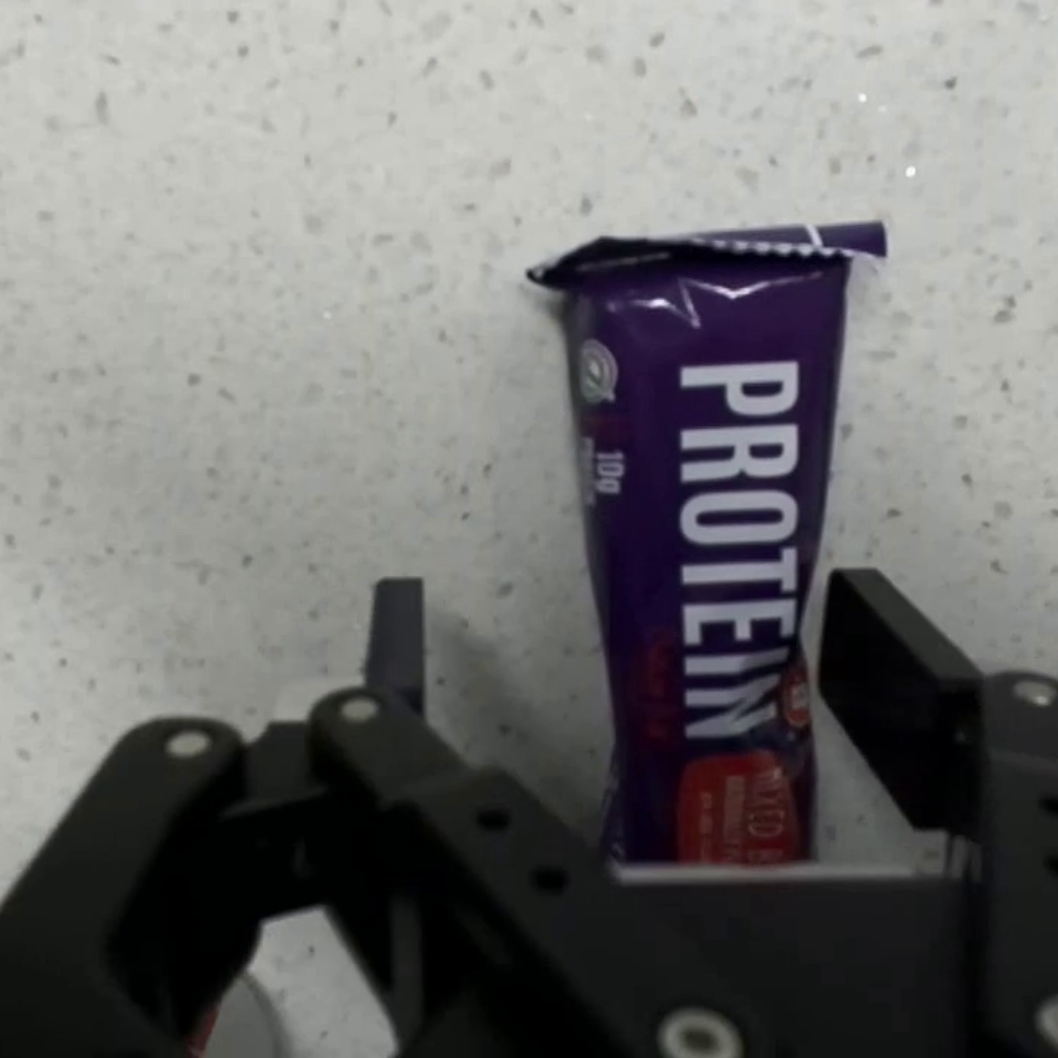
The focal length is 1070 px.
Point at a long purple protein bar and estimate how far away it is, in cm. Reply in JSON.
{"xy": [706, 313], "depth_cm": 15.2}
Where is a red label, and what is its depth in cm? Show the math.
Pixel: (738, 825)
Endpoints: (678, 816), (793, 804)
Size in pixels = √((793 − 678)² + (816 − 804)²) = 116 px
Physical size ≈ 1.8 cm
Distance = focal length × physical size ÷ size in pixels = 1070 × 1.8 ÷ 116 = 16.6 cm
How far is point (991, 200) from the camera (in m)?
0.160
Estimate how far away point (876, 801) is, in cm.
19.2
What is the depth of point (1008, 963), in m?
0.074
